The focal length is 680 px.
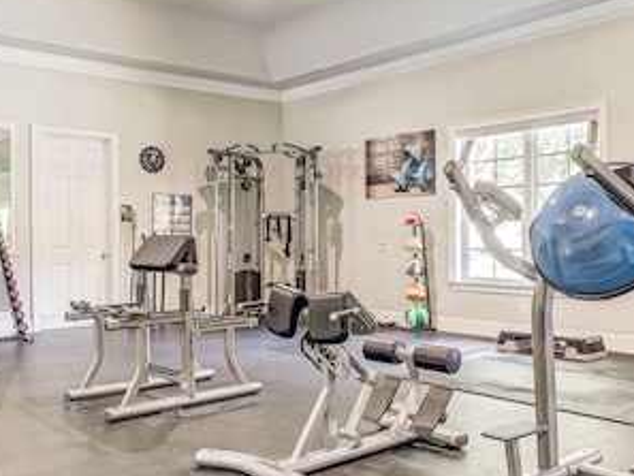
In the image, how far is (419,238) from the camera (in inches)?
308

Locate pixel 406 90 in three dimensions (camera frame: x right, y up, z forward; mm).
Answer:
(1081, 1765, 8158)

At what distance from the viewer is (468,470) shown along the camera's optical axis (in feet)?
10.5

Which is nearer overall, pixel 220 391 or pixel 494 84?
pixel 220 391

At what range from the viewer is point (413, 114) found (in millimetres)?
8072

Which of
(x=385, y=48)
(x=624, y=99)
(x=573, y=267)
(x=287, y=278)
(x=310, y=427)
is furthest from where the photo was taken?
(x=287, y=278)

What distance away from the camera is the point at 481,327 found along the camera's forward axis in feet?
24.1

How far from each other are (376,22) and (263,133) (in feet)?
9.07

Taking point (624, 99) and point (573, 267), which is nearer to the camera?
point (573, 267)

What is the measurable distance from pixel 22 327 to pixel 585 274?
659 cm

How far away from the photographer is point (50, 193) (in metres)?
7.91

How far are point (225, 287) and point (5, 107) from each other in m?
3.34

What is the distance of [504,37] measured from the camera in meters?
7.11

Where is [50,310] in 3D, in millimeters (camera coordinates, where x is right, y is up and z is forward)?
(-3112, -852, 7921)

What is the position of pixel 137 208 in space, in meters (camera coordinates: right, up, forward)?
(-2.23, 0.37, 8.48)

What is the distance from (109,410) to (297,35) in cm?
564

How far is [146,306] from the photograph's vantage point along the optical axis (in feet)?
15.4

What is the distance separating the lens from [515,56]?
23.1 ft

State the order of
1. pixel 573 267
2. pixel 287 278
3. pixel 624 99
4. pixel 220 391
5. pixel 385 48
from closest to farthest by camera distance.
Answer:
pixel 573 267 → pixel 220 391 → pixel 624 99 → pixel 385 48 → pixel 287 278

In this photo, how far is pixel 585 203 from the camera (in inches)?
91.8

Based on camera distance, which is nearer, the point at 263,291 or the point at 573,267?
the point at 573,267

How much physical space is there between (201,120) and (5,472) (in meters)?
6.43

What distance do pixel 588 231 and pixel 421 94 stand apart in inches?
233
